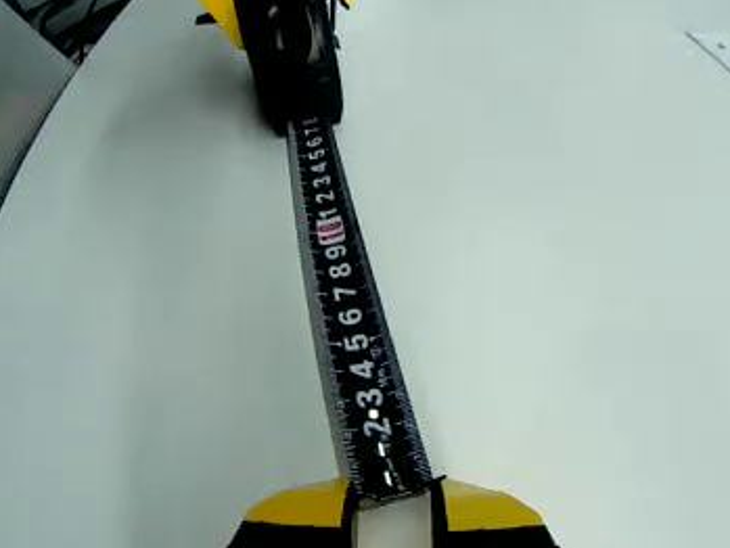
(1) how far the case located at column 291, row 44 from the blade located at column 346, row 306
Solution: 132 mm.
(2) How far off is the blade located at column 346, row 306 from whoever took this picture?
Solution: 153 mm.
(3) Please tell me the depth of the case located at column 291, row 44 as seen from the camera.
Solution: 193 mm.
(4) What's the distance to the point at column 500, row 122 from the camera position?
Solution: 214 mm.
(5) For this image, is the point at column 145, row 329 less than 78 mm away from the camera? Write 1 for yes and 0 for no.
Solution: 0
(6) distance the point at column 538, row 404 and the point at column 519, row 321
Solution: 32 mm.
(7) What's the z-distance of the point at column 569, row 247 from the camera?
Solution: 167 mm.
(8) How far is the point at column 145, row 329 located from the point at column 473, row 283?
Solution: 137 mm.
